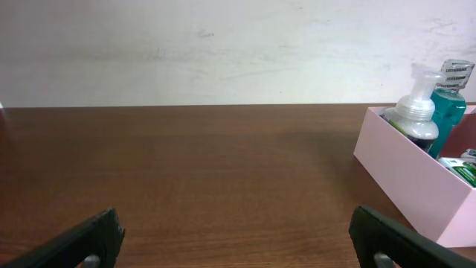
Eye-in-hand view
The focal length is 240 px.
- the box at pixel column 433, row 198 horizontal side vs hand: right
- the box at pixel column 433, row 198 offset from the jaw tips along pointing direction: 14.0 cm
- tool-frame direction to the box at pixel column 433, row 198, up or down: down
